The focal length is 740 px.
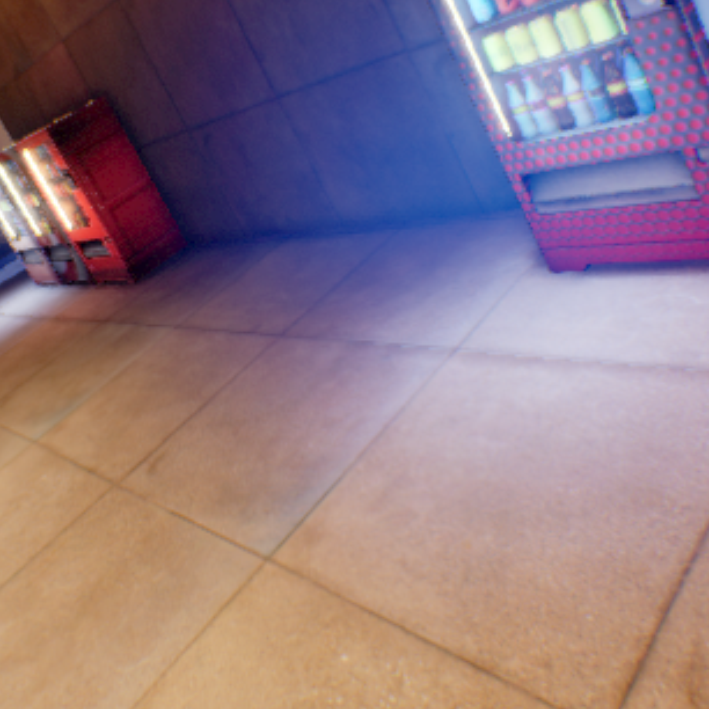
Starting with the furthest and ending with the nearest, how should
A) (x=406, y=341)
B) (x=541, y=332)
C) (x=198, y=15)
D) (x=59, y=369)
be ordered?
(x=59, y=369) > (x=198, y=15) > (x=406, y=341) > (x=541, y=332)

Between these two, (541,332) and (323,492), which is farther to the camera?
(541,332)

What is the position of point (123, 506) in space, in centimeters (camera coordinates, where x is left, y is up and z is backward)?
(133, -85, -428)

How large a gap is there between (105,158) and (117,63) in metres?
1.13

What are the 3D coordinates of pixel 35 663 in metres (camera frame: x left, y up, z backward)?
(1.46, -1.38, -3.46)

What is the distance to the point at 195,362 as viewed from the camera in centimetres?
556

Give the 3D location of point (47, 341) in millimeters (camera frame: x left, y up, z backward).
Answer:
(3379, 119, -7793)

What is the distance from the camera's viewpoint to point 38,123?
30.4ft

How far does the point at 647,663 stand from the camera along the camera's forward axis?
8.10 ft

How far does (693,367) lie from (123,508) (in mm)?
2903

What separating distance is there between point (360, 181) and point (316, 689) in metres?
4.25

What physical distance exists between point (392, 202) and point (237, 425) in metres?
2.52

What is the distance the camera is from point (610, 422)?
331cm

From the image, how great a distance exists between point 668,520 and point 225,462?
2.21 meters

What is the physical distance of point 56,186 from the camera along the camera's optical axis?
8391 mm

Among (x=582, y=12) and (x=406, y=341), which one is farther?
(x=406, y=341)

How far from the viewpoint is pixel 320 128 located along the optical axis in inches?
238

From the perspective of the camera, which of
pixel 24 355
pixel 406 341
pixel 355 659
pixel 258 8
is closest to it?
pixel 355 659

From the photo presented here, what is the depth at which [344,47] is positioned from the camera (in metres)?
5.34

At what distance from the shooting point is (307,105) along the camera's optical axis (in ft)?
19.6

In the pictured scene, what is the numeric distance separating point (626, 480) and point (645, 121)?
1.62 m

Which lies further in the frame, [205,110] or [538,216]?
[205,110]

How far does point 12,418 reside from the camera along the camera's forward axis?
625 cm
